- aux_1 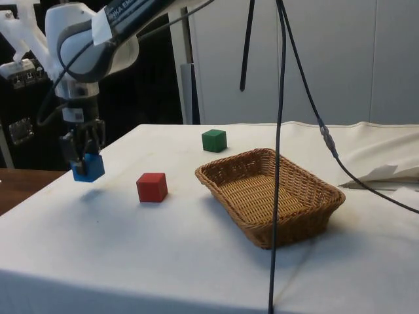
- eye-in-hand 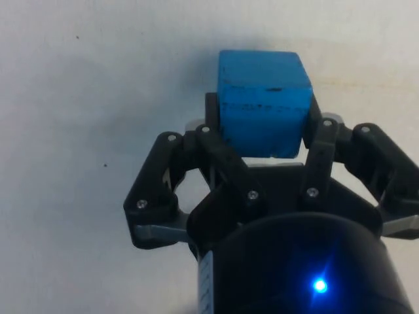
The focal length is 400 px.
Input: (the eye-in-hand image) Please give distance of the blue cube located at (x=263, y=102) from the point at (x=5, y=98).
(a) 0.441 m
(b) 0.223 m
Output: b
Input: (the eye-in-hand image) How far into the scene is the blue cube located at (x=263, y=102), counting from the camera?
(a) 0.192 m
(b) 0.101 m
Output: a
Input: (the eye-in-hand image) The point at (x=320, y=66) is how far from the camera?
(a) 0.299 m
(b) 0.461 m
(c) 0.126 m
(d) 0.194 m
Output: a
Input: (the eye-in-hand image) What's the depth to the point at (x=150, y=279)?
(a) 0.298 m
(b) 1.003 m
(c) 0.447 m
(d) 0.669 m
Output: c
